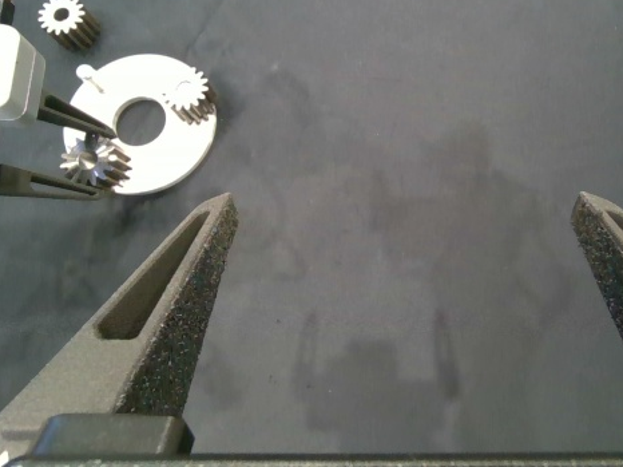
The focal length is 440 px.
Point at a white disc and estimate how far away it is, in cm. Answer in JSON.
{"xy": [134, 79], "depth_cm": 41.3}
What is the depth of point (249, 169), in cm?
39.6
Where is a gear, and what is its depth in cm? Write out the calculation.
Position in the image: (190, 99)
Edges: (179, 83), (210, 114)
Size in the image = sqrt((210 - 179)^2 + (114 - 83)^2) = 44 px
True size ≈ 3.8 cm
Distance from the camera = focal length * true size / size in the image = 440 * 3.8 / 44 = 38.0 cm
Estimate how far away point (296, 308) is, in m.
0.366
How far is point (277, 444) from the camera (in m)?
0.341
